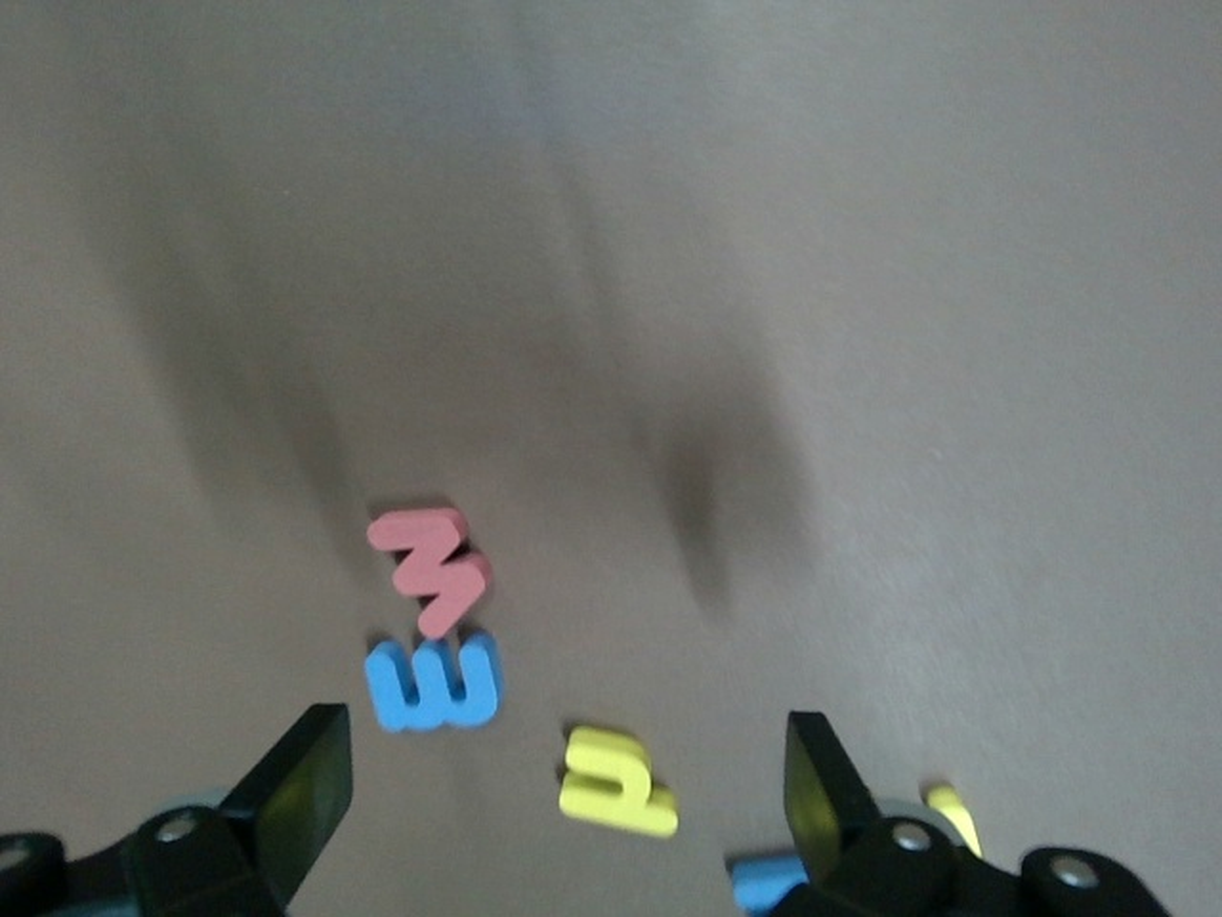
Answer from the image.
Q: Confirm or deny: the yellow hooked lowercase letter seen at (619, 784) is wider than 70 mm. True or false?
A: False.
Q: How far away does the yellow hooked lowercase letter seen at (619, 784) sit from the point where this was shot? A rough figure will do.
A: Roughly 21 cm.
